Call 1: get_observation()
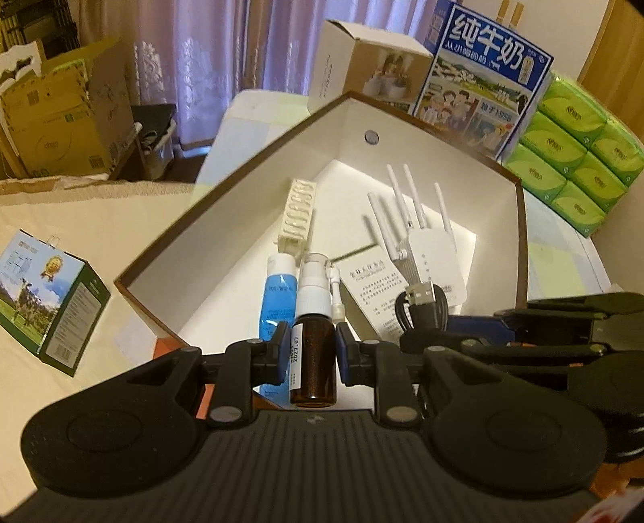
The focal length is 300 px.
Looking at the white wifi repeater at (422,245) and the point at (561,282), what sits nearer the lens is the white wifi repeater at (422,245).
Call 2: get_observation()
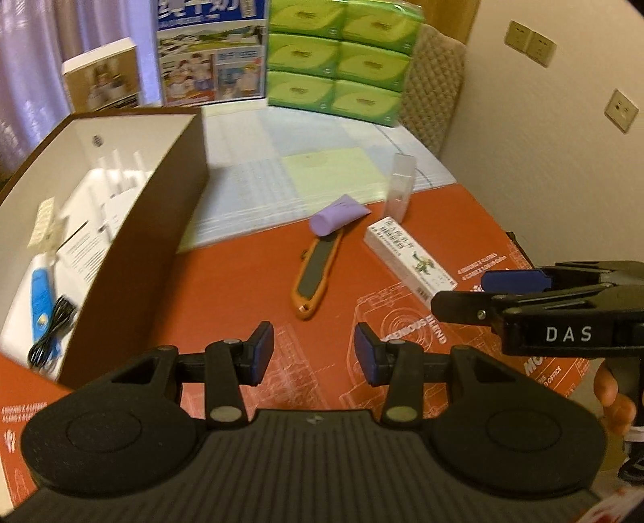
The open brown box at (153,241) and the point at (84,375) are 15 centimeters apart.
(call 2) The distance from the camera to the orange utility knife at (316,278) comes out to 32 centimeters.
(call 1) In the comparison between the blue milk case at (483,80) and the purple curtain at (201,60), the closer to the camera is the blue milk case.
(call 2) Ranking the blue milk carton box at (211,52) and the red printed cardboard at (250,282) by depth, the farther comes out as the blue milk carton box.
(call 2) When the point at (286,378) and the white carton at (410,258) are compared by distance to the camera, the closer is the point at (286,378).
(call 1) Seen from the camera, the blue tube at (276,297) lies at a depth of 26 centimeters.
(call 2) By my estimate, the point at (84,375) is 16 centimeters from the camera.
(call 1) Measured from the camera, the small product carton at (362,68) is 34 centimeters away.
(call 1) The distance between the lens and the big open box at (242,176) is 23 centimeters.
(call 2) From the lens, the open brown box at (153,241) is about 27 centimeters away.
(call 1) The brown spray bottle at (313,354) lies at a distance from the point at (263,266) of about 18 centimeters.
